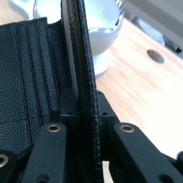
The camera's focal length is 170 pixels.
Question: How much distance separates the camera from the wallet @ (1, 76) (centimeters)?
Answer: Close to 13.3 centimeters.

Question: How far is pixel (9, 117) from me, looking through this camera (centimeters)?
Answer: 12.3 centimeters, roughly.

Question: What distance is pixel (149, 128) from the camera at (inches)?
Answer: Pixel (149, 128) sits about 10.7 inches away.

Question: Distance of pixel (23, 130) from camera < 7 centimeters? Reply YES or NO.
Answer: NO

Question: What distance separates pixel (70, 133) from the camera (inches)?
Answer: Close to 3.1 inches.

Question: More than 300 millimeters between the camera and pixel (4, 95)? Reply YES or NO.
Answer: NO

